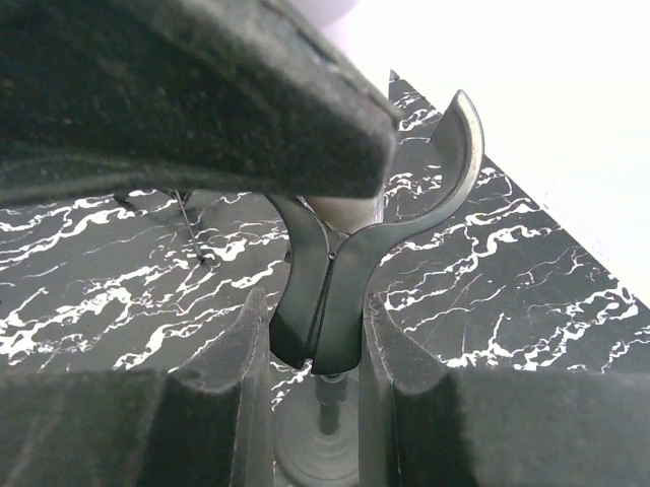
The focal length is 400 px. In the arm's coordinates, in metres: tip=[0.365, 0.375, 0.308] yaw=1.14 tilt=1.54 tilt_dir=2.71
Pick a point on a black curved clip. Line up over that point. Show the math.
Black curved clip: pixel (317, 317)
Spot straight below the gripper: (321, 300)
Gap right in the image ≈ 0.000 m
Gap up in the image ≈ -0.021 m
Image right, in the arm's axes = (cos(yaw), sin(yaw)) = (cos(1.14), sin(1.14)) = (0.418, 0.909)
Image up, in the arm's axes = (-sin(yaw), cos(yaw)) = (-0.909, 0.418)
Move = gap right * image right + gap up * image up = 0.000 * (0.418, 0.909) + (-0.021) * (-0.909, 0.418) = (0.019, -0.009) m
Target = tip + move = (0.365, 0.375) + (0.019, -0.009) = (0.384, 0.366) m
Distance to move = sqrt(0.019^2 + (-0.009)^2) = 0.021 m
Lined up before moving (within 0.02 m)? 0.021 >= 0.02, so no
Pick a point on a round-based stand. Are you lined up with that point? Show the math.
Round-based stand: pixel (317, 418)
Spot straight below the gripper: (321, 300)
Gap right in the image ≈ -0.009 m
Gap up in the image ≈ 0.036 m (measured parallel to the ground, though from here the point appears below the landing spot)
Image right, in the arm's axes = (cos(yaw), sin(yaw)) = (cos(1.14), sin(1.14)) = (0.418, 0.909)
Image up, in the arm's axes = (-sin(yaw), cos(yaw)) = (-0.909, 0.418)
Move = gap right * image right + gap up * image up = -0.009 * (0.418, 0.909) + 0.036 * (-0.909, 0.418) = (-0.036, 0.007) m
Target = tip + move = (0.365, 0.375) + (-0.036, 0.007) = (0.329, 0.382) m
Distance to move = sqrt((-0.036)^2 + 0.007^2) = 0.037 m
Lined up (within 0.02 m)? 0.037 >= 0.02, so no
